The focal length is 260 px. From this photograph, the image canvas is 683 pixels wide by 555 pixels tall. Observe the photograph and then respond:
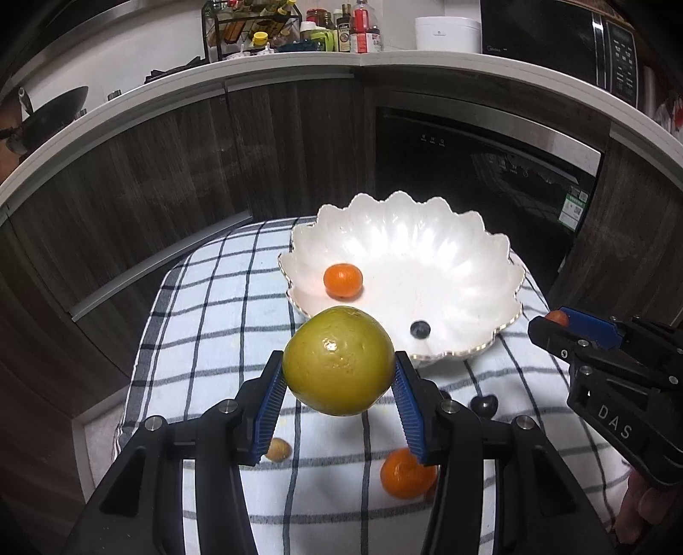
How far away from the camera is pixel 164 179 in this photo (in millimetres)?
441

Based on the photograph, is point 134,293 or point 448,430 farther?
point 134,293

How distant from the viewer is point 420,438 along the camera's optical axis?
70 mm

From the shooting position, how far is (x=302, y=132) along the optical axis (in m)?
0.58

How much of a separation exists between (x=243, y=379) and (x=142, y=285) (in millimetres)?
494

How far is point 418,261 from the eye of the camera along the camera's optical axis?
0.37 metres

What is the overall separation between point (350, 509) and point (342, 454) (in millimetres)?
54

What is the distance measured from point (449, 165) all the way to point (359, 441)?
1.987ft

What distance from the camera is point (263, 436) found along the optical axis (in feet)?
0.24

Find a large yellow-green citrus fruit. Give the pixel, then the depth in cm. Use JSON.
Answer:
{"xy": [338, 361], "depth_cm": 9.2}

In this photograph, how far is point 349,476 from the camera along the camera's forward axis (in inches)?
7.18

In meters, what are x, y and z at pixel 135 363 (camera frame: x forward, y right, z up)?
(0.250, -0.257, -0.091)

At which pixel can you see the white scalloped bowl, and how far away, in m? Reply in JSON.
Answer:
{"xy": [504, 256], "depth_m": 0.283}

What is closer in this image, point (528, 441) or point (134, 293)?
point (528, 441)

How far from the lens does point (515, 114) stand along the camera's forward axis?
13.36 inches

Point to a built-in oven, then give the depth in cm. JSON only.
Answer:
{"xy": [483, 171], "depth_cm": 47.6}

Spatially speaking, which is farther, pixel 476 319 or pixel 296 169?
pixel 296 169

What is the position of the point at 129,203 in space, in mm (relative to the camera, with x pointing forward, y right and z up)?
(413, -454, 191)

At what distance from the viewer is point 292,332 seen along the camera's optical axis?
297mm

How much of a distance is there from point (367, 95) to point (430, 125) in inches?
9.01
